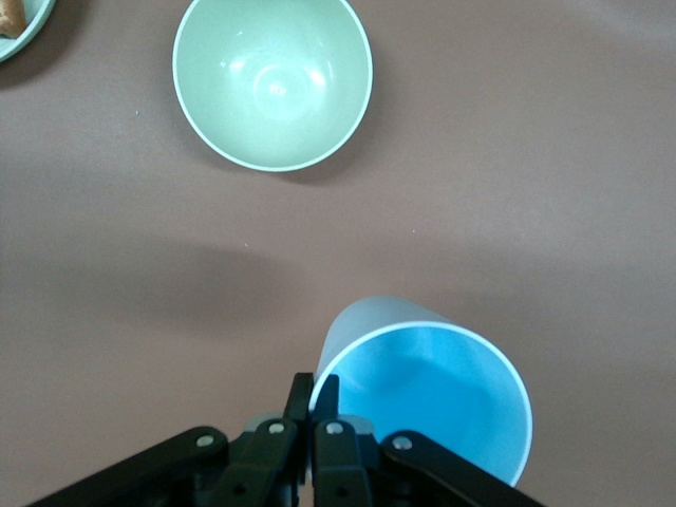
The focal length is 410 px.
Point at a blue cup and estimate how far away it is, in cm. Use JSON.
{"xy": [416, 372], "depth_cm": 20.7}
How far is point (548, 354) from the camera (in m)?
0.381
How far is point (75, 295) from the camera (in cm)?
34.3
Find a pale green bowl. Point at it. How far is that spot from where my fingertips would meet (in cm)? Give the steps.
Where the fingertips would meet: pixel (315, 412), depth ~ 16.4 cm
Pale green bowl: pixel (273, 74), depth ~ 32.2 cm
Forward = object depth - fingertip depth = 32.2 - 16.4 = 15.8 cm
Right of the fingertips ~ -4.4 cm
Down from the fingertips ~ -20.7 cm
Total distance = sqrt(forward**2 + right**2 + down**2) = sqrt(15.8**2 + (-4.4)**2 + (-20.7)**2) = 26.4 cm
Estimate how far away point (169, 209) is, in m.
0.338
